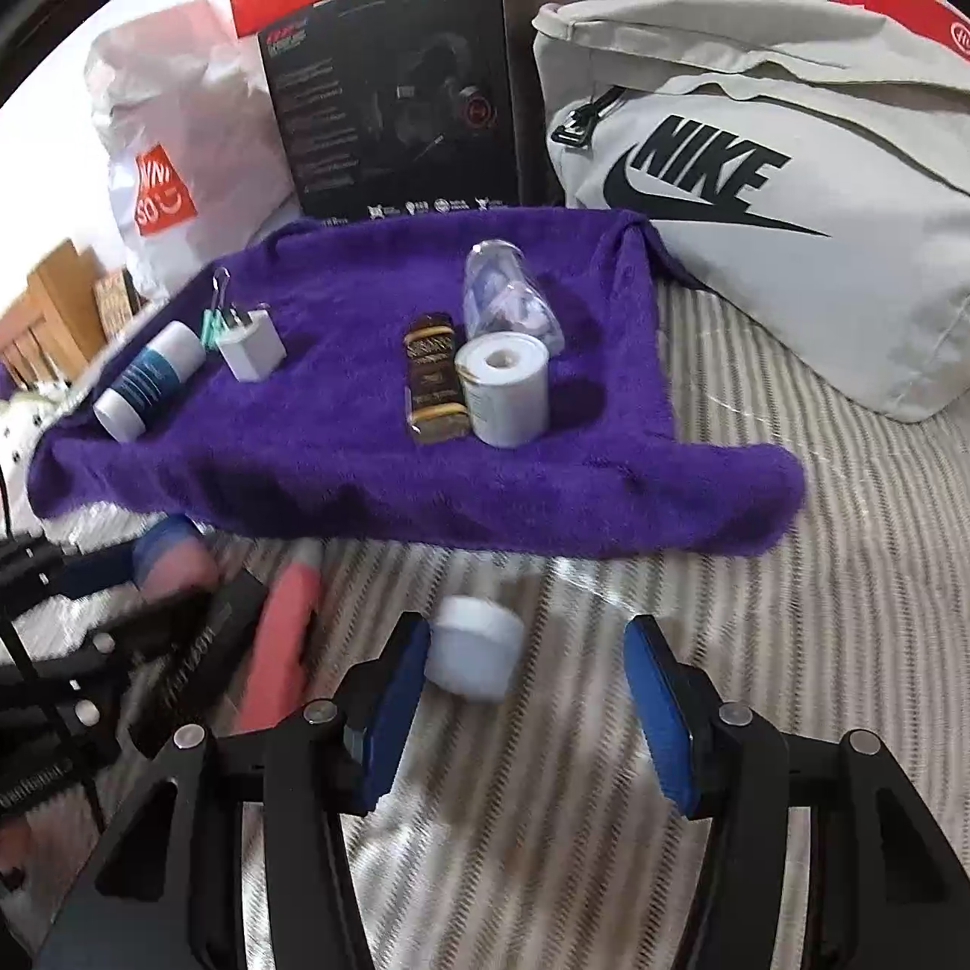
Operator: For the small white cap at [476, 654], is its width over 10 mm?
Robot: yes
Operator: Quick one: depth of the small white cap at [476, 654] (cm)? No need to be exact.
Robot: 11 cm
